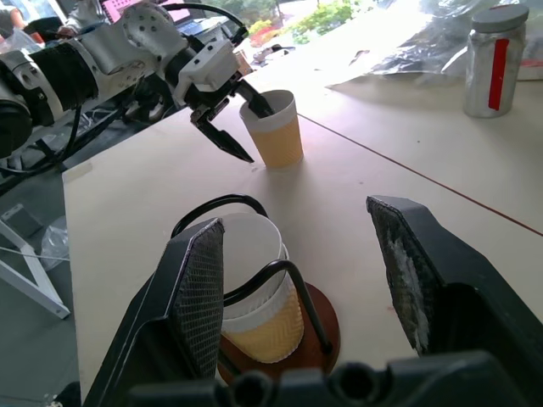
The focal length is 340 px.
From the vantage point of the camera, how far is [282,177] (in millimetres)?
417

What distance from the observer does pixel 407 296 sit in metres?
0.073

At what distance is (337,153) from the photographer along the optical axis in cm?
42.8

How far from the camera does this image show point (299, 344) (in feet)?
0.826

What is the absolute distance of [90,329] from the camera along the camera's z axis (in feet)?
1.102

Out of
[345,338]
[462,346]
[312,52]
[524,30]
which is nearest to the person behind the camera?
[462,346]

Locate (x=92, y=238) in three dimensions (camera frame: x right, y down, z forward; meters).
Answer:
(-0.234, 0.048, 0.444)

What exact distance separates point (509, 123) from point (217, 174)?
1.199ft

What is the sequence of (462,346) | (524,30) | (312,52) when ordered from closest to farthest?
(462,346) < (524,30) < (312,52)

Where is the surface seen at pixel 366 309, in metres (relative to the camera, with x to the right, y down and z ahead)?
(0.077, 0.083, 0.260)

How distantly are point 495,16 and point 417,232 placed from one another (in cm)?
38.8

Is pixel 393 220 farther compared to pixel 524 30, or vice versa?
pixel 524 30

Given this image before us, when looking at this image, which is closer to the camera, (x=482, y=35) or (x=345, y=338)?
(x=345, y=338)

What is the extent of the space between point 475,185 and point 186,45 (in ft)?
1.060

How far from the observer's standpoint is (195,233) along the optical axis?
8.5 centimetres

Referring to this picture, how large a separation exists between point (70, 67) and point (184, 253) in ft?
1.027

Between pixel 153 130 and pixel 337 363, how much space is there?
0.576 metres

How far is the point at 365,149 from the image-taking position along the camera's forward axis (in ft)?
1.370

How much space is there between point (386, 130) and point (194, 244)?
0.411 metres

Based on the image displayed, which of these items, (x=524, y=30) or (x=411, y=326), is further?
(x=524, y=30)

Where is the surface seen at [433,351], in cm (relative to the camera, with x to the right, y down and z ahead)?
(3.3, 2.9, 6.6)

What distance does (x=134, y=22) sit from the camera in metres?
0.320

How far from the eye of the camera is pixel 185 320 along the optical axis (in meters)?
0.067
